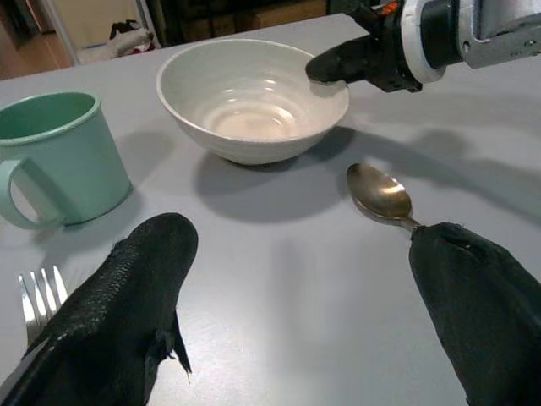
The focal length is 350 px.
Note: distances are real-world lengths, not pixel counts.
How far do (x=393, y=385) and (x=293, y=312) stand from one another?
65mm

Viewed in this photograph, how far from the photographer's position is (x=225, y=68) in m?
0.34

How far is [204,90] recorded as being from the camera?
1.112 feet

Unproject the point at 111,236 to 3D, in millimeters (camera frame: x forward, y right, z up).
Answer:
(261, -124, -24)

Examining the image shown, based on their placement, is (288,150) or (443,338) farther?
(288,150)

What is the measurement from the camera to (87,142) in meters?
0.24

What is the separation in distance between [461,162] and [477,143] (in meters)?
0.04

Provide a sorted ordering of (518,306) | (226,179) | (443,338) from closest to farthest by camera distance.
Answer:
1. (518,306)
2. (443,338)
3. (226,179)

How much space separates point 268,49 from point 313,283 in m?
0.24

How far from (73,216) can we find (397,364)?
0.25 m

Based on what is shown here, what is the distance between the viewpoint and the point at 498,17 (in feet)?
0.65

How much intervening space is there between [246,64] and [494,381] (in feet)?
1.11

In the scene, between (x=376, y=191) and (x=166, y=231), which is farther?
(x=376, y=191)

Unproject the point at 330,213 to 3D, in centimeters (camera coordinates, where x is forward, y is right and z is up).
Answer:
(26.5, 4.3, -0.7)

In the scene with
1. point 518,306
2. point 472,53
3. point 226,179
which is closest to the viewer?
point 518,306

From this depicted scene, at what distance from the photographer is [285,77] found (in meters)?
0.35

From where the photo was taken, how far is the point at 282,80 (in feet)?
1.15

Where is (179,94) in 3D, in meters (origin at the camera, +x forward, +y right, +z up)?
(0.313, -0.086, 0.101)

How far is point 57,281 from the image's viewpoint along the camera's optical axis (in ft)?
0.76

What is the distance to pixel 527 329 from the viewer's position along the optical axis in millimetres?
63

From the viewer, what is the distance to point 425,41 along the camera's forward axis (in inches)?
9.13

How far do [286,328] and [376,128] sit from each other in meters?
0.24

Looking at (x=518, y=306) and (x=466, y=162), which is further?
(x=466, y=162)
